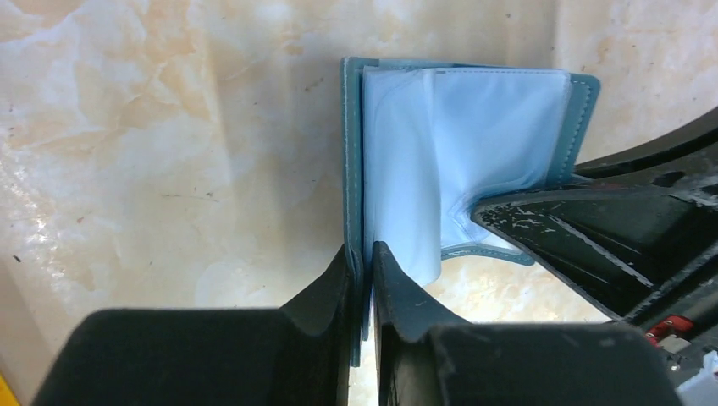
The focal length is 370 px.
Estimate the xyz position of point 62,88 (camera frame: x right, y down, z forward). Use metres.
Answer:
(-0.100, -0.038, 0.120)

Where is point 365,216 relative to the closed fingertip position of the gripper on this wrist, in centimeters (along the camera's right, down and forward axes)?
(0.0, -1.4, -0.6)

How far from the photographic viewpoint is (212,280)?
15.7 cm

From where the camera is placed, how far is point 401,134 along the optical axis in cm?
14.1

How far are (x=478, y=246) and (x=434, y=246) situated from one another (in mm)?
40

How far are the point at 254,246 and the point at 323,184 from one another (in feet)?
0.13

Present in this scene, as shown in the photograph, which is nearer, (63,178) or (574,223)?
(63,178)

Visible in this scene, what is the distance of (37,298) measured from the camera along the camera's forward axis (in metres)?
0.13

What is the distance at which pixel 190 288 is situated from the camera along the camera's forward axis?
0.507 feet

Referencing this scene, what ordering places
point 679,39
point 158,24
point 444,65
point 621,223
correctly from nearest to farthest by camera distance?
point 158,24 → point 621,223 → point 444,65 → point 679,39

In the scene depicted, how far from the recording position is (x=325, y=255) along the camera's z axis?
17.6 centimetres

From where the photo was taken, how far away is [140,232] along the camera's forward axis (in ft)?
0.46

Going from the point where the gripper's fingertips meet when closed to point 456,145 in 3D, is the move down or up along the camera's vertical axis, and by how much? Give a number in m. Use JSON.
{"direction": "up", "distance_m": 0.044}

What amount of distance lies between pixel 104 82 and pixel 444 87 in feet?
0.41

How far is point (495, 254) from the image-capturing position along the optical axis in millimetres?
211

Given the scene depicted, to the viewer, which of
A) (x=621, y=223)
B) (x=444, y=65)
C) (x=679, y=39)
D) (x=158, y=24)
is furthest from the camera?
(x=679, y=39)

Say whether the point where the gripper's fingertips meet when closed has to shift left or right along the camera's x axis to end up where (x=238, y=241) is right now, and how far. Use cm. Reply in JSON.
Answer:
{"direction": "left", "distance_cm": 5.5}

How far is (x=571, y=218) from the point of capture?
15.6 cm

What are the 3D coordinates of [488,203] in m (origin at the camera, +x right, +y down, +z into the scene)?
(0.058, 0.000, 0.172)

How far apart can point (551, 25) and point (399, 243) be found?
0.14 m

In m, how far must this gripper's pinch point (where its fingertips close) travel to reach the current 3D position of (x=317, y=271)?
0.04

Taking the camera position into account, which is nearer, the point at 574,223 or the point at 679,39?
the point at 574,223

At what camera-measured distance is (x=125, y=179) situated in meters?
0.13

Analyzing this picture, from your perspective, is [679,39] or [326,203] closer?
[326,203]

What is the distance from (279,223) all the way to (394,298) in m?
0.09

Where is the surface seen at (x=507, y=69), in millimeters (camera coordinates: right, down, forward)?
(59, -55, 151)
